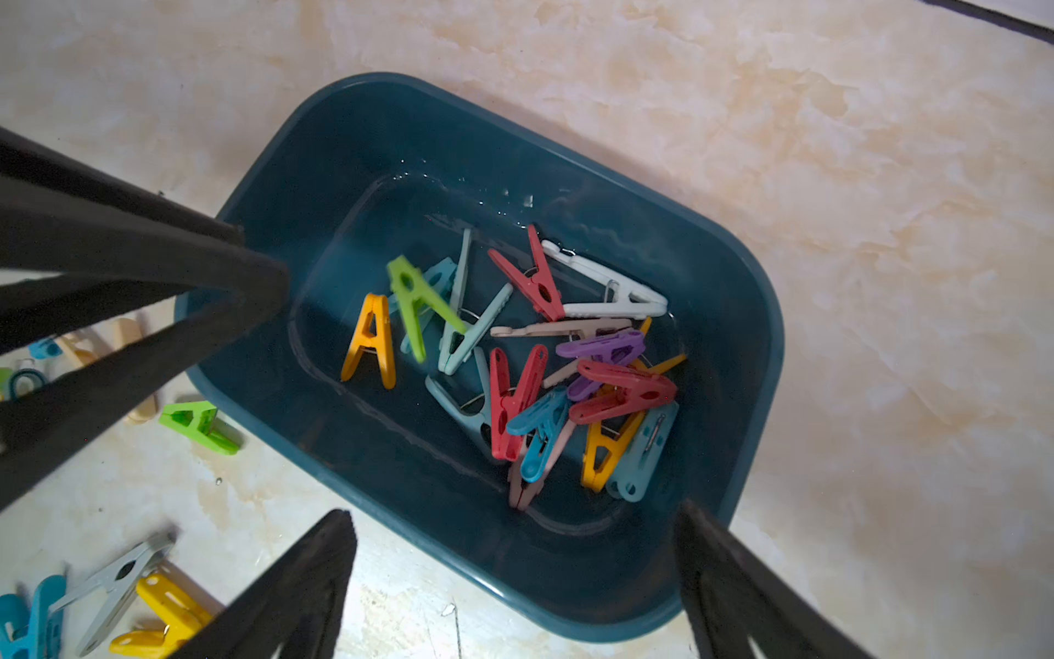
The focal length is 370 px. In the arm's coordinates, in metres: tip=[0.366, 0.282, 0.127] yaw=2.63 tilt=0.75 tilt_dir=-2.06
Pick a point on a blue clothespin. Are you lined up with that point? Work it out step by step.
Blue clothespin: at (543, 417)
Going straight down, the gripper lands at: (523, 484)
Offset right in the image ≈ 0.010 m
Offset up in the image ≈ 0.031 m
Image right, in the arm's axes = (cos(yaw), sin(yaw)) = (cos(2.63), sin(2.63)) = (-0.872, 0.490)
Image up, in the arm's axes = (-sin(yaw), cos(yaw)) = (-0.490, -0.872)
Move = offset right * image right + offset up * image up = 0.010 * (-0.872, 0.490) + 0.031 * (-0.490, -0.872) = (-0.024, -0.022) m
Goal = tip + move = (0.366, 0.282) + (-0.024, -0.022) = (0.342, 0.260) m
Distance to move = sqrt((-0.024)^2 + (-0.022)^2) = 0.033 m
Lined up (within 0.02 m)? 0.033 >= 0.02, so no
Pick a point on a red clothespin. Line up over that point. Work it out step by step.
Red clothespin: at (539, 286)
Going straight down, the gripper lands at: (523, 484)
Offset right in the image ≈ 0.010 m
Offset up in the image ≈ 0.101 m
Image right, in the arm's axes = (cos(yaw), sin(yaw)) = (cos(2.63), sin(2.63)) = (-0.872, 0.490)
Image up, in the arm's axes = (-sin(yaw), cos(yaw)) = (-0.490, -0.872)
Move = offset right * image right + offset up * image up = 0.010 * (-0.872, 0.490) + 0.101 * (-0.490, -0.872) = (-0.058, -0.083) m
Goal = tip + move = (0.366, 0.282) + (-0.058, -0.083) = (0.308, 0.199) m
Distance to move = sqrt((-0.058)^2 + (-0.083)^2) = 0.101 m
Lined up already (within 0.02 m)? 0.101 >= 0.02, so no
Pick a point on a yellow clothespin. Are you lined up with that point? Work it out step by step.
Yellow clothespin: at (375, 317)
Going straight down, the gripper lands at: (523, 484)
Offset right in the image ≈ -0.083 m
Offset up in the image ≈ 0.082 m
Image right, in the arm's axes = (cos(yaw), sin(yaw)) = (cos(2.63), sin(2.63)) = (-0.872, 0.490)
Image up, in the arm's axes = (-sin(yaw), cos(yaw)) = (-0.490, -0.872)
Move = offset right * image right + offset up * image up = -0.083 * (-0.872, 0.490) + 0.082 * (-0.490, -0.872) = (0.032, -0.112) m
Goal = tip + move = (0.366, 0.282) + (0.032, -0.112) = (0.398, 0.170) m
Distance to move = sqrt(0.032^2 + (-0.112)^2) = 0.116 m
Lined up (within 0.02 m)? 0.116 >= 0.02, so no
